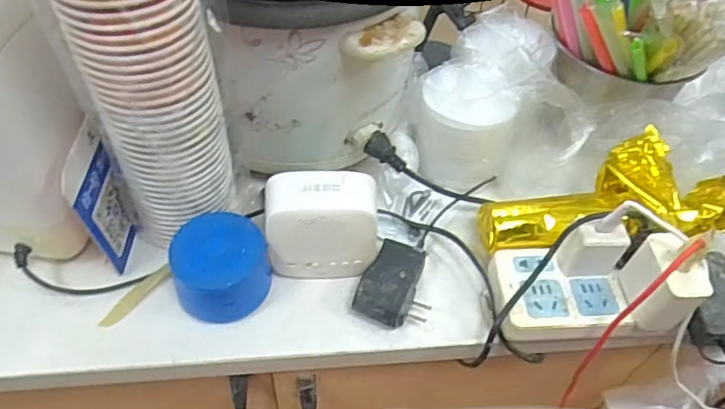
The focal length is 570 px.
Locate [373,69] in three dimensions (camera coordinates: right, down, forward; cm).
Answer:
(0.9, -11.1, 46.8)

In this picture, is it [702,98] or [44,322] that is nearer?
[44,322]

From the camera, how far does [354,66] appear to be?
1.494 ft

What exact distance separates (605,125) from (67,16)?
0.46 m

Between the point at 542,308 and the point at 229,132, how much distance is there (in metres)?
0.30

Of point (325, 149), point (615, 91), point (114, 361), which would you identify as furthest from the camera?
point (615, 91)

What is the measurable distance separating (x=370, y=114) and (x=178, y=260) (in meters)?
0.21

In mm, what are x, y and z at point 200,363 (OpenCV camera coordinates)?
(-125, 123, 437)

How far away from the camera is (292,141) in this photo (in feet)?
1.63

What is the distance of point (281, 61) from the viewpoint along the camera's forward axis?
43.5 centimetres

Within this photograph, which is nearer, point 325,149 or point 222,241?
point 222,241

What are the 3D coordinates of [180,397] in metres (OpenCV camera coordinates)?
(-0.386, 0.408, 1.198)

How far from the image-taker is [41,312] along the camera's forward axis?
1.515 feet

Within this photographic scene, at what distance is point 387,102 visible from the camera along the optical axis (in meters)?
0.53

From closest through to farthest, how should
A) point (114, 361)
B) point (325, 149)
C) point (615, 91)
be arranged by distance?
point (114, 361) → point (325, 149) → point (615, 91)

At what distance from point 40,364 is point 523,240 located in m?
0.40

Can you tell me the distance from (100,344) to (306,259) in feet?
0.57

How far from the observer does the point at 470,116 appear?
515 millimetres

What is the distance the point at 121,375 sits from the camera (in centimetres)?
44.4

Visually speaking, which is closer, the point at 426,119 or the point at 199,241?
the point at 199,241

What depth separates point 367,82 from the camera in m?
0.48

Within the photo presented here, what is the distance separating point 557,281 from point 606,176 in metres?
0.12

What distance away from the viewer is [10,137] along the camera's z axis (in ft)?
1.26
